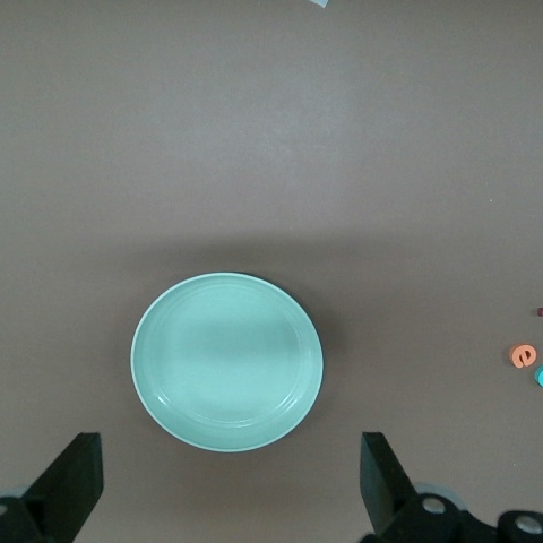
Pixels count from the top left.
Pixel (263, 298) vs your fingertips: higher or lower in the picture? Pixel (263, 298) is higher in the picture.
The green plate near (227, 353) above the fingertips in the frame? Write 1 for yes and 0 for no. 1.
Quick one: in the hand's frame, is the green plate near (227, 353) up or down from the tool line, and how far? Shift 0.046 metres down.
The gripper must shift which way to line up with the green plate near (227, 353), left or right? That's left.
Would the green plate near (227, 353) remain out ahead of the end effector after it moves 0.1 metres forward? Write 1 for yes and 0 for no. 1
